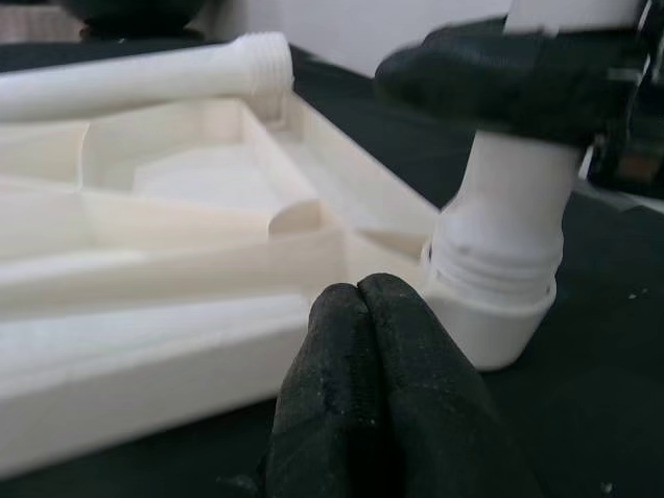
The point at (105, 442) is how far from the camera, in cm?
about 13.9 cm
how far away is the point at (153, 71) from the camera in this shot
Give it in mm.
about 326 mm
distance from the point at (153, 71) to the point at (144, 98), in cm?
about 2.3 cm
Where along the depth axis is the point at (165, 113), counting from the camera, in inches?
about 12.4 in
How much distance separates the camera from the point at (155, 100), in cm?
about 32.7 cm
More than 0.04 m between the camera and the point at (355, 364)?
yes
